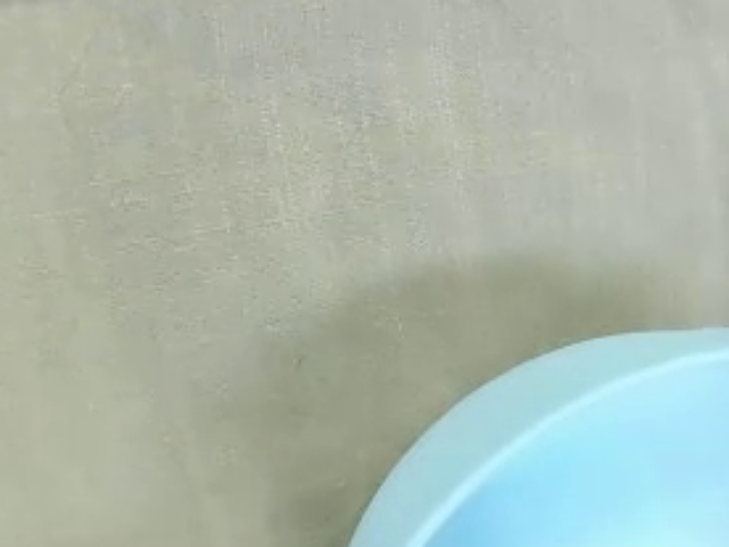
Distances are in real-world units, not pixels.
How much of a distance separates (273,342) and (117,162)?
0.040 metres

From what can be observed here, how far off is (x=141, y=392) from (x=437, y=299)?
0.053 meters

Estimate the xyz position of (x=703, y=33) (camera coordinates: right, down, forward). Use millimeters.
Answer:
(62, -45, 167)

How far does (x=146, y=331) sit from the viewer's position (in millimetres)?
154

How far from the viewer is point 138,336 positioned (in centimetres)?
15.4

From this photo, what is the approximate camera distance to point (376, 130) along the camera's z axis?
0.511 feet

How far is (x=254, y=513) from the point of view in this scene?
16.7 centimetres

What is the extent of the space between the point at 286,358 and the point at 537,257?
4.8cm

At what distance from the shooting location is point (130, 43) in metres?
0.141

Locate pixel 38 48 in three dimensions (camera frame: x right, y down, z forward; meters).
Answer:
(-0.049, -0.034, 0.137)

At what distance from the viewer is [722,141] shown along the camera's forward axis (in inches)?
6.83

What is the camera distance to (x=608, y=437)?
0.156 metres

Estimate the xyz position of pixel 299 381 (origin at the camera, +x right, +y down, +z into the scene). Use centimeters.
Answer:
(-1.1, 1.8, 16.4)

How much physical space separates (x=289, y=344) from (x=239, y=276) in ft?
0.049

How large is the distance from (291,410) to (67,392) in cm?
3.9

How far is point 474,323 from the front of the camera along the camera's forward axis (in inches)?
6.67

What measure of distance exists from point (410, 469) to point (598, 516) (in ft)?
0.141

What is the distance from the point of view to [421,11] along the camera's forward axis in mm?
152
